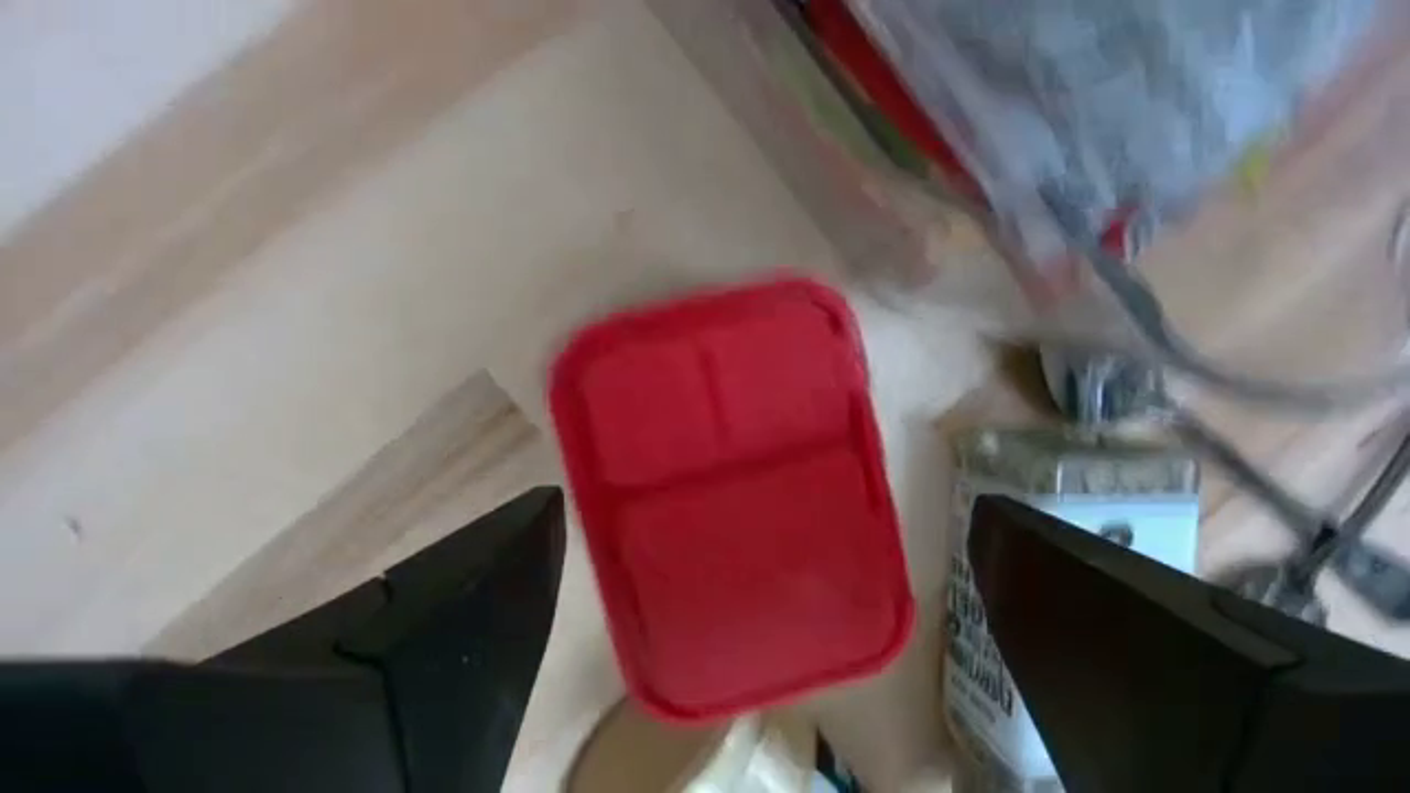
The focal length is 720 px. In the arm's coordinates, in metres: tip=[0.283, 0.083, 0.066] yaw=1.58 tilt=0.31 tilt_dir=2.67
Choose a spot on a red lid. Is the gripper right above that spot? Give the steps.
Red lid: pixel (708, 393)
Spot straight below the gripper: (775, 523)
Gap right in the image: about -0.011 m
Gap up in the image: about 0.020 m
Image right, in the arm's axes = (cos(yaw), sin(yaw)) = (cos(1.58), sin(1.58)) = (-0.009, 1.000)
Image up, in the arm's axes = (-sin(yaw), cos(yaw)) = (-1.000, -0.009)
Move = gap right * image right + gap up * image up = -0.011 * (-0.009, 1.000) + 0.020 * (-1.000, -0.009) = (-0.020, -0.011) m
New position = tip + move = (0.283, 0.083) + (-0.020, -0.011) = (0.263, 0.072) m
Length of the move = sqrt((-0.020)^2 + (-0.011)^2) = 0.023 m
Lined up (within 0.02 m)? 0.023 >= 0.02, so no
